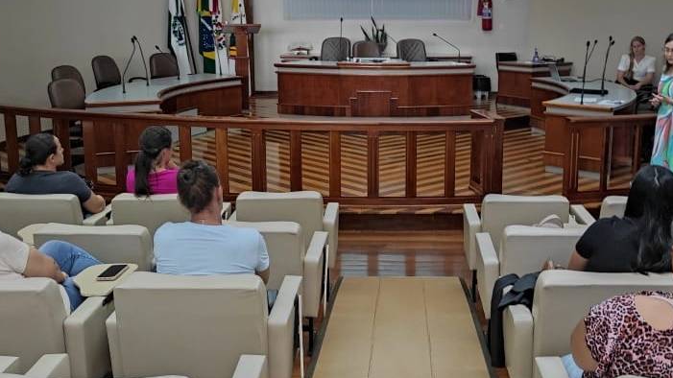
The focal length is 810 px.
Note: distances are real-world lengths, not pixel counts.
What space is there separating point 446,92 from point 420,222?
5.01 metres

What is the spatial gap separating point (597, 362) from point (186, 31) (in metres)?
10.5

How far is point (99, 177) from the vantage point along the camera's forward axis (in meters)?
6.70

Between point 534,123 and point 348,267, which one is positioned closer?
point 348,267

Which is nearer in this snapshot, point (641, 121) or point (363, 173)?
point (641, 121)

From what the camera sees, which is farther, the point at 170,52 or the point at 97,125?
the point at 170,52

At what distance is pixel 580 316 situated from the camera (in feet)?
8.95

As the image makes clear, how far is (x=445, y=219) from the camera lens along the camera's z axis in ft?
19.4

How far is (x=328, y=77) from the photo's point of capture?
1052cm

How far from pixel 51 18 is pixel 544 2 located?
6780 millimetres

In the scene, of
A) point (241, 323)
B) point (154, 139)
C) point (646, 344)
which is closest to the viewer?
point (646, 344)

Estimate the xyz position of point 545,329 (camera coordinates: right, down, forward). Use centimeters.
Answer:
(73, 49, 277)

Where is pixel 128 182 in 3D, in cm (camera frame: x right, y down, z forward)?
(-120, -4, 480)

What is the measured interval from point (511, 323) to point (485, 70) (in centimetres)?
1107

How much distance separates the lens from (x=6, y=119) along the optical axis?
678 centimetres

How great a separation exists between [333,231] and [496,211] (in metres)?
0.95

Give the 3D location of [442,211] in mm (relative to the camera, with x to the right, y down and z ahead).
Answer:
(772, 165, 5881)

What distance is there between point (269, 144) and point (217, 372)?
20.8 feet

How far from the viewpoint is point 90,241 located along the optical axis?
3453mm

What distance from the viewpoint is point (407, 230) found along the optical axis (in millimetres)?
5913

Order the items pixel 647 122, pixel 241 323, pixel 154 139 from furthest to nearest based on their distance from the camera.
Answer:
1. pixel 647 122
2. pixel 154 139
3. pixel 241 323

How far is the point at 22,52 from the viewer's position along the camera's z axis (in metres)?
9.26

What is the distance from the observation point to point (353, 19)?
13.7m
